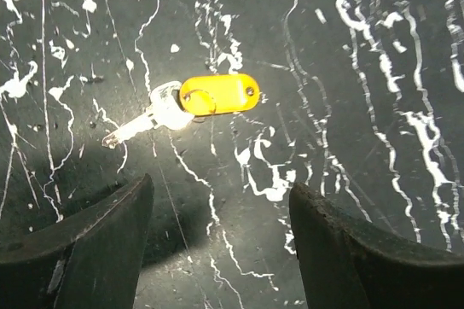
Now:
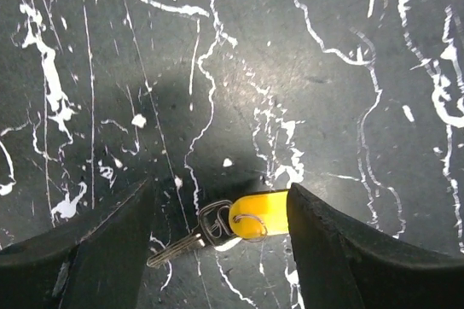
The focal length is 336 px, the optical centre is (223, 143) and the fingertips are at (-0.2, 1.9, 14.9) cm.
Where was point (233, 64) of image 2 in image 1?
out of view
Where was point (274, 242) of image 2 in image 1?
[222, 123]
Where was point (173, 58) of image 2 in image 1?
out of view
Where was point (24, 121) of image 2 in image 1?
out of view
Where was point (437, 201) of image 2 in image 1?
[351, 89]
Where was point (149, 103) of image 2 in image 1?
out of view
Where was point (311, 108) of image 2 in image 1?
[243, 5]
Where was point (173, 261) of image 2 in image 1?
[128, 143]
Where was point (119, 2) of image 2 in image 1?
out of view
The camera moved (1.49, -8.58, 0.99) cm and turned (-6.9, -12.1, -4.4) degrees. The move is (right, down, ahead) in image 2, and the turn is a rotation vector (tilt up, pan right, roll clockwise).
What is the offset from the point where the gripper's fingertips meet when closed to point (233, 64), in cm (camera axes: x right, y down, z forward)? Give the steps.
Match in image 1: out of view, so can't triangulate
Estimated depth ≈ 16.7 cm
Right of the camera = (x - centre x) × depth / focal length = (233 - 223) × 16.7 / 336 = 0.5 cm
Down from the camera = (y - centre y) × depth / focal length = (64 - 143) × 16.7 / 336 = -3.9 cm
From the fingertips = (right, down, depth) - fingertips = (0.5, -3.9, 16.7) - (-0.2, 1.9, 14.9) = (0.7, -5.8, 1.8) cm
Is that point where the fingertips would close? no
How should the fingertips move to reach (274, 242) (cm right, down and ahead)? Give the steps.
Match in image 1: (222, 123)
Lens distortion: small
Corrected for the turn = (222, 123) rotated by (6.9, 12.1, 4.4) degrees = (298, 84)
Parallax in y = 84 - 242 = -158 px
Pixels from centre = 84 - 143 = -59 px
Depth = (focal length × move down - pixels from centre × move ahead) / parallax = (336 × (-8.58) - (-59) × 0.99) / (-158) = (-2882.88 - (-58.41)) / (-158) = -2824.47 / (-158) = 17.9 cm
Right of the camera = (x - centre x) × depth / focal length = (274 - 223) × 17.9 / 336 = 2.7 cm
Down from the camera = (y - centre y) × depth / focal length = (242 - 143) × 17.9 / 336 = 5.3 cm
From the fingertips = (right, down, depth) - fingertips = (2.7, 5.3, 17.9) - (-0.2, 1.9, 14.9) = (2.9, 3.4, 3.0) cm
Is that point where the fingertips would close? no
